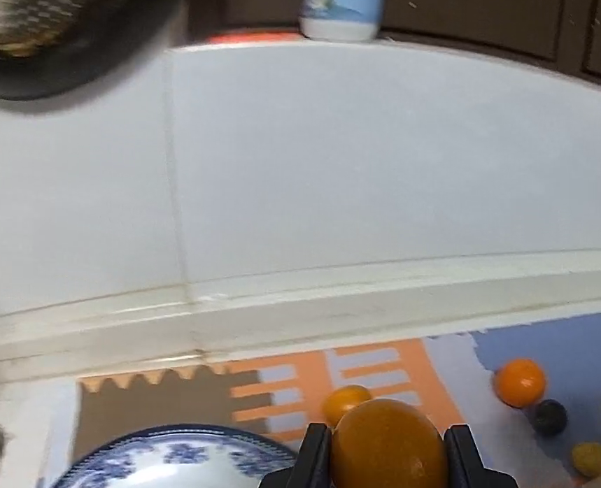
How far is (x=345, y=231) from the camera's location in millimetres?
352

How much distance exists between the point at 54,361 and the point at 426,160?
0.361m

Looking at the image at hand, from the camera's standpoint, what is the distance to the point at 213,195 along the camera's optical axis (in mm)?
318

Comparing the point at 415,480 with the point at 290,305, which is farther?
the point at 290,305

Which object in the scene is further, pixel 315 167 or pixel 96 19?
pixel 315 167

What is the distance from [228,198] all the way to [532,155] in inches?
10.50

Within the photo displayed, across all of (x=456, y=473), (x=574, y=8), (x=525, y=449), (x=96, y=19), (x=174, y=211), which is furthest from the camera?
(x=574, y=8)

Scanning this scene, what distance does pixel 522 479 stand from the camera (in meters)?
0.223

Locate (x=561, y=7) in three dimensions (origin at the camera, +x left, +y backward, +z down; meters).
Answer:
(-0.252, -0.347, -0.271)

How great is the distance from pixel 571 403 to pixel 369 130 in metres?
0.274

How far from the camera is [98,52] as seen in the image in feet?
0.782

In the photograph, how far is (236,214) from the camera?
329 millimetres

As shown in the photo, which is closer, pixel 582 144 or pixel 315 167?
pixel 315 167

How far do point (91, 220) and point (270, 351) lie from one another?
7.18 inches

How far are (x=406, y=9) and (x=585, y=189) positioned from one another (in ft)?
0.832

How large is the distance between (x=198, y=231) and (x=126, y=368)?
5.06 inches

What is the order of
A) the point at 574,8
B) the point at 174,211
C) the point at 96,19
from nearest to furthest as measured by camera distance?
the point at 96,19 < the point at 174,211 < the point at 574,8

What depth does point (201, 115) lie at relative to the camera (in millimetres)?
291

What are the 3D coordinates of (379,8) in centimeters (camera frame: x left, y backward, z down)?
(-5.0, -29.4, -18.6)

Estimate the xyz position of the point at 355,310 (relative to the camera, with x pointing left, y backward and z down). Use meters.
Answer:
(-0.047, -0.369, 0.057)

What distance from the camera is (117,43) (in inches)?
9.50

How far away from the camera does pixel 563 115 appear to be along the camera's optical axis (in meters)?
0.332

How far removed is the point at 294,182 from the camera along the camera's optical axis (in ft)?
1.070
